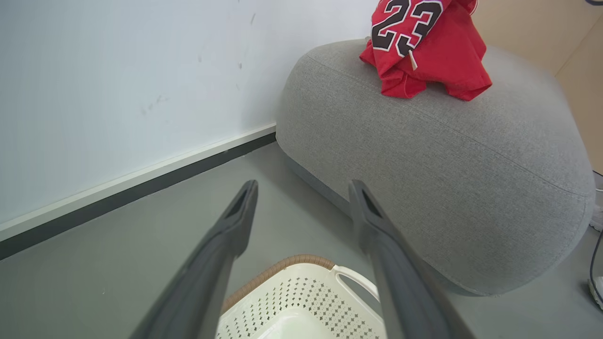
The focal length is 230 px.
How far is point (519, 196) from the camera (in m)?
0.29
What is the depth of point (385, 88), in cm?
35.4
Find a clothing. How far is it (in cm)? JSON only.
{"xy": [423, 56], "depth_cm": 31.6}
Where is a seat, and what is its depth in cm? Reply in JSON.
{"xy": [448, 189], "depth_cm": 32.9}
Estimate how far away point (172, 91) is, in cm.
41.5
